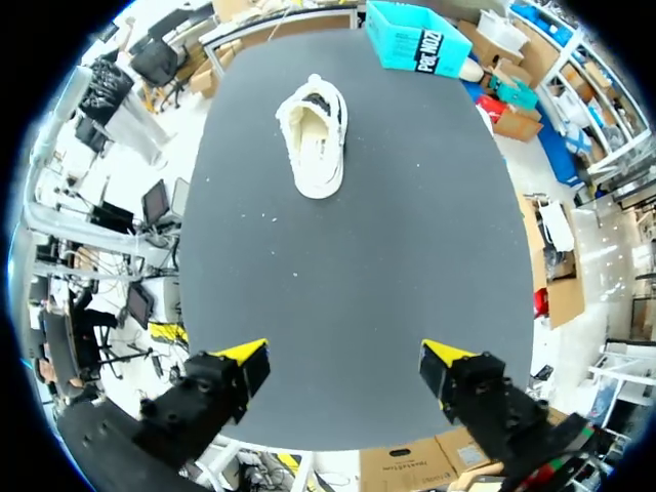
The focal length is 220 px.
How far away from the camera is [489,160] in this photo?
339mm

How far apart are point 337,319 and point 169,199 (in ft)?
3.737

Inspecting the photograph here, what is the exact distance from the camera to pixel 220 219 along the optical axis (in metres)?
0.342

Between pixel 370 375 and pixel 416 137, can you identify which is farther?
pixel 416 137

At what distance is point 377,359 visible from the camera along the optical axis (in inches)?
11.91

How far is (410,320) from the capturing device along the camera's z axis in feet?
1.012

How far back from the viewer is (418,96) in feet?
1.193

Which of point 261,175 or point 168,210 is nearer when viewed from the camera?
point 261,175

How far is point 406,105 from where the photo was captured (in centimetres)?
36.0

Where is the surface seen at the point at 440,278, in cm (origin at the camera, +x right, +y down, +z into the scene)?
(15.5, 2.6, 31.4)

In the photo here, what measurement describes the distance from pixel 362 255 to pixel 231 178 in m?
0.287

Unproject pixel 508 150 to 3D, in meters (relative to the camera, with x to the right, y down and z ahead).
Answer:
(1.231, -0.825, 1.066)

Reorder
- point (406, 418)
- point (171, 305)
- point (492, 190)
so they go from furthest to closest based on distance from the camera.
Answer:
point (171, 305), point (492, 190), point (406, 418)

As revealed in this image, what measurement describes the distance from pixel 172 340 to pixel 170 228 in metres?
0.745

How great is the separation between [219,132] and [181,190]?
32.42 inches

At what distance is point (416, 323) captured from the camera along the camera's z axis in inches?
12.10

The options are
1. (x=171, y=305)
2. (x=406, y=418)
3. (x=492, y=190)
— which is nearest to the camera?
(x=406, y=418)

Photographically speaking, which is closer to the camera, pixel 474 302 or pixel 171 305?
pixel 474 302

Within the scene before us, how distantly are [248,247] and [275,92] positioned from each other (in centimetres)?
38.5

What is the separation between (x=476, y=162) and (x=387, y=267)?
29.0 cm

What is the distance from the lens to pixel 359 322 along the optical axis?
0.311 metres

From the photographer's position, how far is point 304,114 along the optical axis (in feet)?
0.985

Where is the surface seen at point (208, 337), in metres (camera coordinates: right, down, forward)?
(-0.240, 0.136, 0.316)
